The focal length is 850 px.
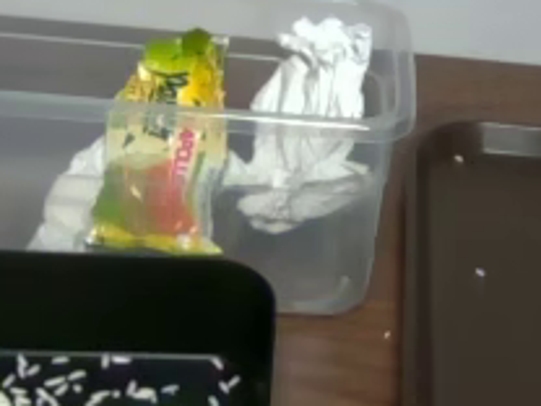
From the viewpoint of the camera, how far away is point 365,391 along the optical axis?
0.33 m

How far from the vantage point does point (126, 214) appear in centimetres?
34.3

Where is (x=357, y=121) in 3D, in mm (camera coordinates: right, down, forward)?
(32, -29, 304)

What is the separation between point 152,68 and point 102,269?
0.431 ft

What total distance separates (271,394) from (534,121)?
0.947 feet

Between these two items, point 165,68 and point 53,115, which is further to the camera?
point 165,68

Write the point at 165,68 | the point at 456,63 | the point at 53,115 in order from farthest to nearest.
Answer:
1. the point at 456,63
2. the point at 165,68
3. the point at 53,115

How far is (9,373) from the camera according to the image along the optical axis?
13.21 inches

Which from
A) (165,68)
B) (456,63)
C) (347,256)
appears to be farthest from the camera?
(456,63)

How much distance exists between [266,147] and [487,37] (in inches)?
13.44

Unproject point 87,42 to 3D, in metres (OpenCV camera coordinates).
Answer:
(-0.088, -0.079, 0.438)

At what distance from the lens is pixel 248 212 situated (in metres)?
0.34

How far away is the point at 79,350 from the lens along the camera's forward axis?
0.34m

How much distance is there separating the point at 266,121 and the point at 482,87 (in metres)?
0.29

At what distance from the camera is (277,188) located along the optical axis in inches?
12.83

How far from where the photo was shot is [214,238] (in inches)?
13.69

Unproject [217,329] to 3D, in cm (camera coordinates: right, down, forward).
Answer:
(-1.9, 4.9, 33.7)

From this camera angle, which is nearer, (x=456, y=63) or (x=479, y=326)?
(x=479, y=326)

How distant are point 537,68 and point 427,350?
0.32 metres

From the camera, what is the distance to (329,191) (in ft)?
1.06

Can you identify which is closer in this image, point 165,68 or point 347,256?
point 347,256

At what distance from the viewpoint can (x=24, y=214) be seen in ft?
1.13

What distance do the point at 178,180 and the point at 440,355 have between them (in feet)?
0.41
